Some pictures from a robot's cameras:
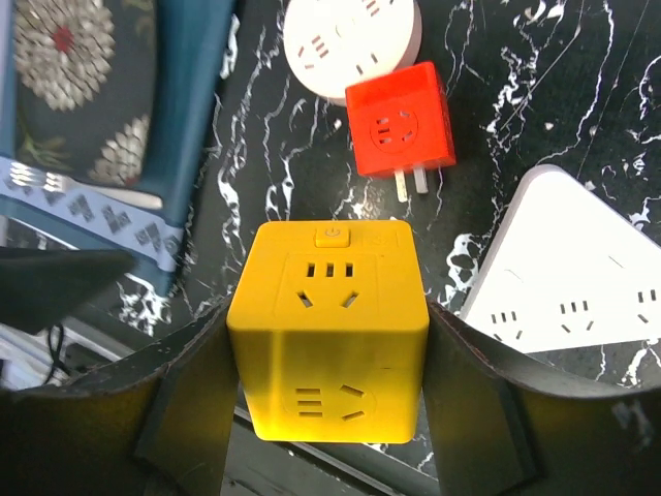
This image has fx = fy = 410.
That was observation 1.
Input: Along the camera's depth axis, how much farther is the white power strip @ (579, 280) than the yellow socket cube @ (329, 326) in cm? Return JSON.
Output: {"answer_cm": 13.1}
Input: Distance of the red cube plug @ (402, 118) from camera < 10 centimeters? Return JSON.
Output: {"answer": false}
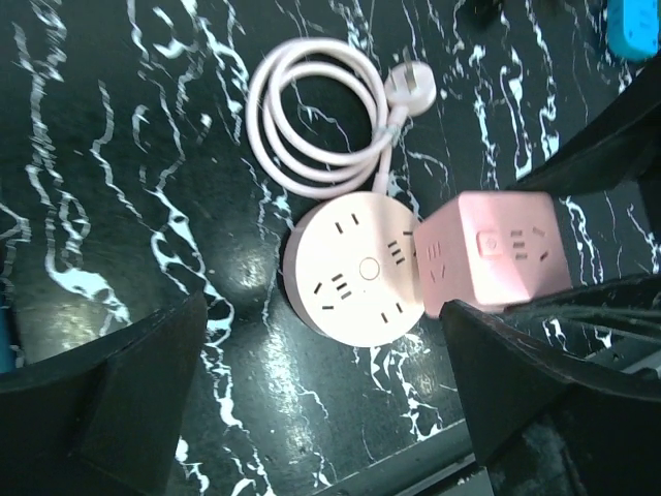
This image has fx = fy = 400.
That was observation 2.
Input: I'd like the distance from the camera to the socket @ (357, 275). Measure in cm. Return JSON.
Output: {"answer_cm": 25.7}
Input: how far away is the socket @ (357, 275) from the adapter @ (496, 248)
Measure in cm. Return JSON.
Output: {"answer_cm": 8.7}
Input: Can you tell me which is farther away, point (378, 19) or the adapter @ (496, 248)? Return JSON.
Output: {"answer": "point (378, 19)"}
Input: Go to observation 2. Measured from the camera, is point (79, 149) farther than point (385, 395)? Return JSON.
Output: {"answer": false}
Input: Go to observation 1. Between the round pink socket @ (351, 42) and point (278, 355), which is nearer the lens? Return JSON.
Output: {"answer": "point (278, 355)"}
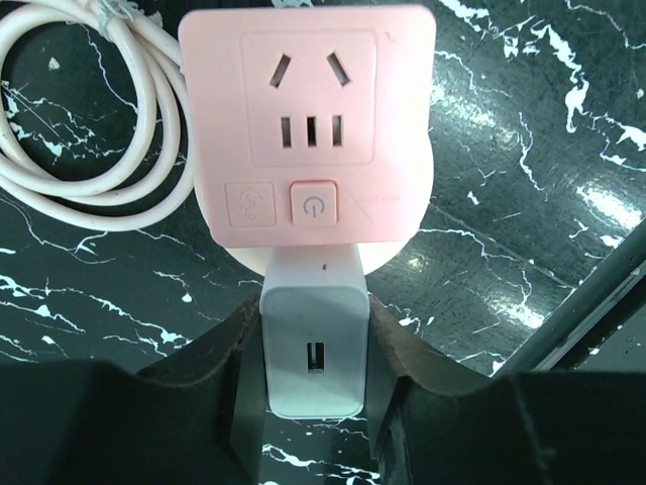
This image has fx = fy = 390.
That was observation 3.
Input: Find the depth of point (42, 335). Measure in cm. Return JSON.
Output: {"answer_cm": 22.9}
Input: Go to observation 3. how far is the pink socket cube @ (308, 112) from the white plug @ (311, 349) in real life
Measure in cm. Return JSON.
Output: {"answer_cm": 6.7}
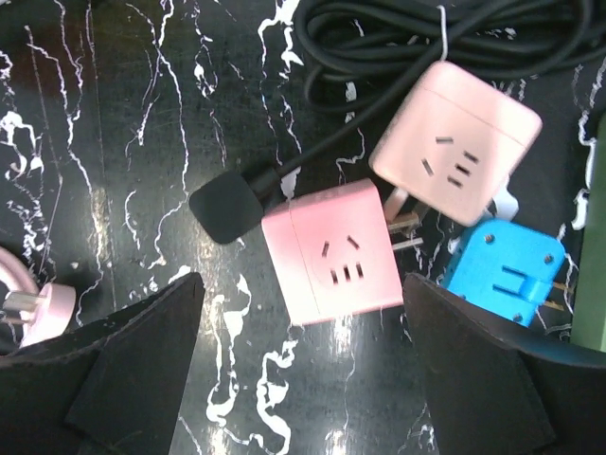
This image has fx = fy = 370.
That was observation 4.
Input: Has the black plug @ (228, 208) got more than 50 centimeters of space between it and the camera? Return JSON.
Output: {"answer": false}
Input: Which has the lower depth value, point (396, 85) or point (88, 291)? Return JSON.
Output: {"answer": "point (396, 85)"}
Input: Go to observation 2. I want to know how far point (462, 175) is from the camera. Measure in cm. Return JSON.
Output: {"answer_cm": 32.7}
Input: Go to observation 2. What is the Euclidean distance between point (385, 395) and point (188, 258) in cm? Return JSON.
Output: {"answer_cm": 16.9}
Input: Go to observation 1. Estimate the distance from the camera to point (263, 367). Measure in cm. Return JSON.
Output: {"answer_cm": 12.1}
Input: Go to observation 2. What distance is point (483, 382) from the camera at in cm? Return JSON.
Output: {"answer_cm": 11.2}
